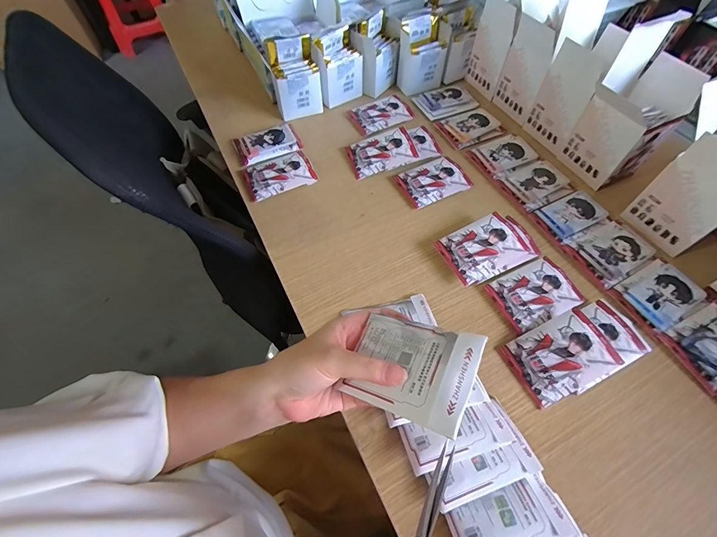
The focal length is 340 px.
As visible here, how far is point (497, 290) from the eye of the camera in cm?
43.1

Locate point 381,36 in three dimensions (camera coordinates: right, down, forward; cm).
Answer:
(4.3, -42.4, 62.8)

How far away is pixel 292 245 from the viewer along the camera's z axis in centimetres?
47.9

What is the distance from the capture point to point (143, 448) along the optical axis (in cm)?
27.8

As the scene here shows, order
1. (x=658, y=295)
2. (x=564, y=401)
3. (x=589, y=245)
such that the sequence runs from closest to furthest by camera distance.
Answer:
(x=564, y=401)
(x=658, y=295)
(x=589, y=245)

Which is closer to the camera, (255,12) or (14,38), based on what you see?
(14,38)

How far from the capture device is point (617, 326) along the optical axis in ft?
1.305

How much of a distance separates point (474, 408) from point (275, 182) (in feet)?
1.357

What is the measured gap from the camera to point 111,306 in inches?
59.28

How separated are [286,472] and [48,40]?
0.720 metres

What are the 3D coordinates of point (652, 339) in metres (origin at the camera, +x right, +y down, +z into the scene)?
(0.346, 0.083, 0.405)

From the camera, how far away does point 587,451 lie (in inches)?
13.53

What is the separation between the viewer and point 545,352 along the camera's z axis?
38.0 centimetres

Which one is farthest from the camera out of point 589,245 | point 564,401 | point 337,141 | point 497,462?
point 337,141

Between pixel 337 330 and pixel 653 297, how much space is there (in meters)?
0.395

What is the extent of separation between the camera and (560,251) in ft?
1.538

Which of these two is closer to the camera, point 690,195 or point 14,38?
point 690,195

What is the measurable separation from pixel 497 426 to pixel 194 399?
286 millimetres

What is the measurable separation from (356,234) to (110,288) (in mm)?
1485

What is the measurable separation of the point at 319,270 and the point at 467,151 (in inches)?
12.95

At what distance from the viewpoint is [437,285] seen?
447mm

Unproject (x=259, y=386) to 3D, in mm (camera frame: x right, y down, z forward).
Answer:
(-76, 91, 266)

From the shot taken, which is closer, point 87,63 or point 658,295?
point 658,295
